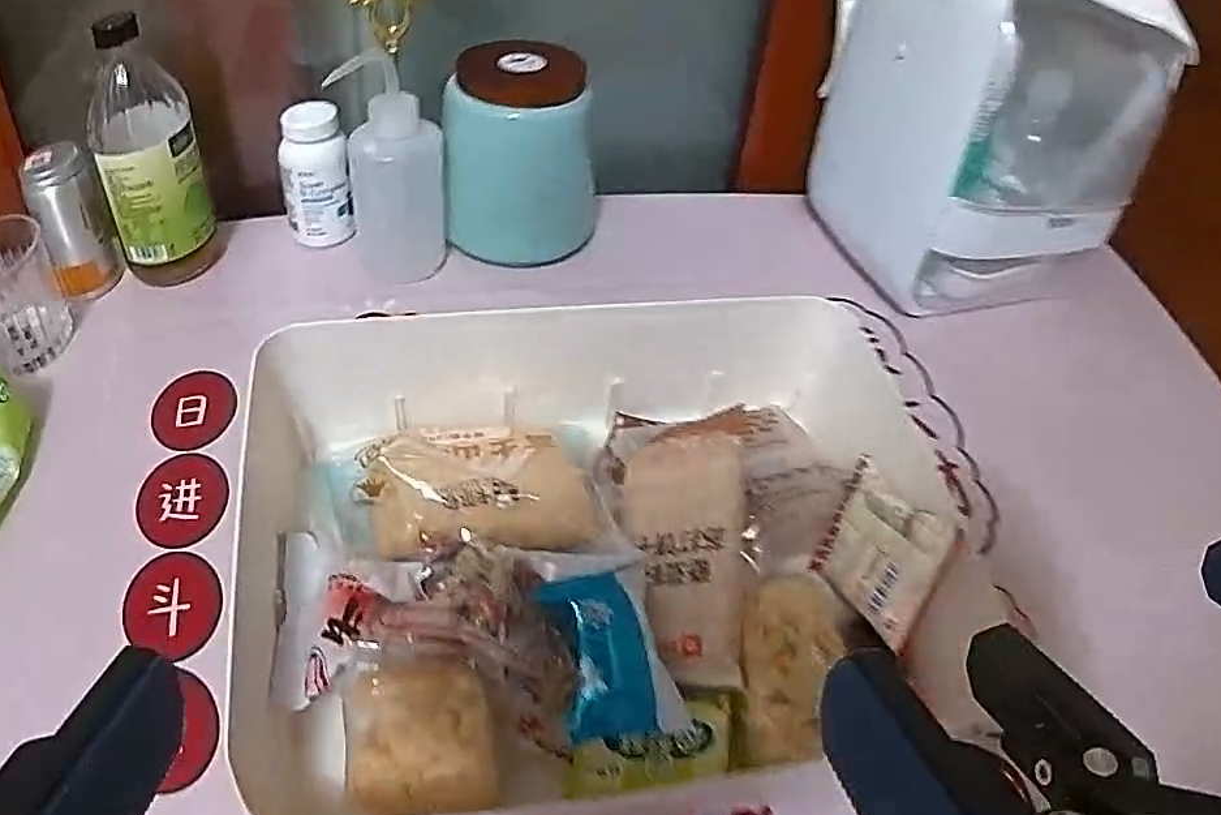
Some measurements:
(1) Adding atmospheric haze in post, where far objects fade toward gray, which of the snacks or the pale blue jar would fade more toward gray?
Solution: the pale blue jar
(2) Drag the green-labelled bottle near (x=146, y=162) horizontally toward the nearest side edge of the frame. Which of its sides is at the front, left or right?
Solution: left
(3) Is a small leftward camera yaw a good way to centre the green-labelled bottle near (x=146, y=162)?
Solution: yes
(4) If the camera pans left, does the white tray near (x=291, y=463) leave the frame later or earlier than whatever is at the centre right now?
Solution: later
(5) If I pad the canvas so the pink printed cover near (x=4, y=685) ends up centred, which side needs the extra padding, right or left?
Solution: left
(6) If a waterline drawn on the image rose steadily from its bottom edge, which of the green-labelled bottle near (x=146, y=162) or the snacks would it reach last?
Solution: the green-labelled bottle
